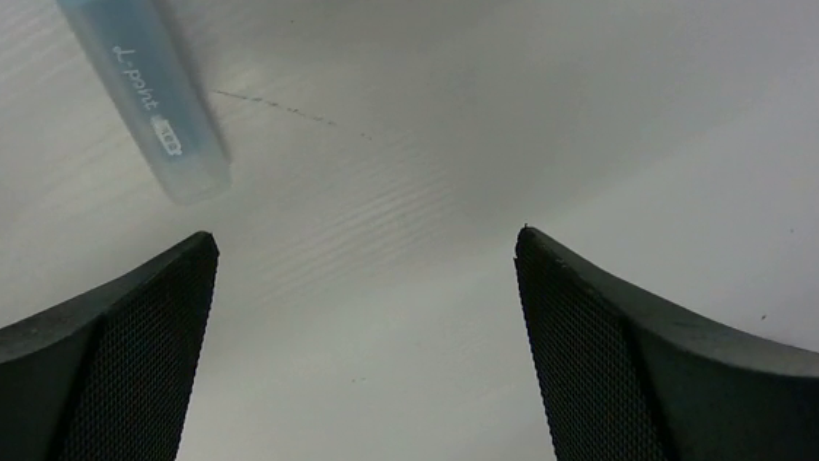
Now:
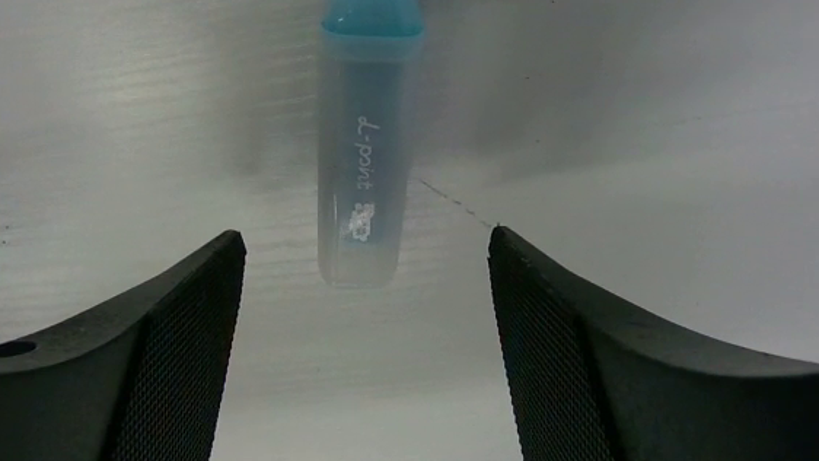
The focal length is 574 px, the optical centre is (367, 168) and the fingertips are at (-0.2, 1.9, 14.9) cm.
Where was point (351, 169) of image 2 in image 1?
[132, 95]
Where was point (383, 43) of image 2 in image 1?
out of view
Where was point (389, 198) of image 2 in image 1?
[181, 110]
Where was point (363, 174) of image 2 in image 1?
[145, 95]
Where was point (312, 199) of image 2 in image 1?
[128, 136]
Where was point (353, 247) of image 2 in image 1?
[177, 164]
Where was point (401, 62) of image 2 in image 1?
out of view
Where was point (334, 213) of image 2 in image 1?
[143, 138]
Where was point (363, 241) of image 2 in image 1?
[180, 155]
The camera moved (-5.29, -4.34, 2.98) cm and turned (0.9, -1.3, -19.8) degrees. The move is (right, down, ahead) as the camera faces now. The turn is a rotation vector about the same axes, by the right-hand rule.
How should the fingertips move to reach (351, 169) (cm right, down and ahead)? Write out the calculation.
Same point in image 1: (132, 95)
Lens distortion: small
Corrected for the turn = (132, 95) rotated by (-0.9, 1.3, 19.8) degrees = (184, 32)
Parallax in x = 184 − 351 = -167 px
Pixels from centre = 184 − 367 = -183 px
Depth = (focal length × move right − pixels from centre × move ahead) ÷ parallax = (574 × (-5.29) − (-183) × 2.98) ÷ (-167) = (-3036.46 − (-545.34)) ÷ (-167) = -2491.12 ÷ (-167) = 14.9 cm
Right of the camera = (x − centre x) × depth ÷ focal length = (351 − 367) × 14.9 ÷ 574 = -0.4 cm
Down from the camera = (y − centre y) × depth ÷ focal length = (169 − 168) × 14.9 ÷ 574 = 0.0 cm
Offset = (right, down, depth) − fingertips = (-0.4, 0.0, 14.9) − (-0.2, 1.9, 14.9) = (-0.2, -1.9, 0.0) cm
Between the fingers? maybe
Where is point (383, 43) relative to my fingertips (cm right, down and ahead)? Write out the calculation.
Same point in image 1: out of view, so can't triangulate
Estimated depth ≈ 13.0 cm
Right of the camera = (x − centre x) × depth ÷ focal length = (383 − 367) × 13.0 ÷ 574 = 0.4 cm
Down from the camera = (y − centre y) × depth ÷ focal length = (43 − 168) × 13.0 ÷ 574 = -2.8 cm
Offset = (right, down, depth) − fingertips = (0.4, -2.8, 13.0) − (-0.2, 1.9, 14.9) = (0.6, -4.7, -1.9) cm
Between the fingers? no
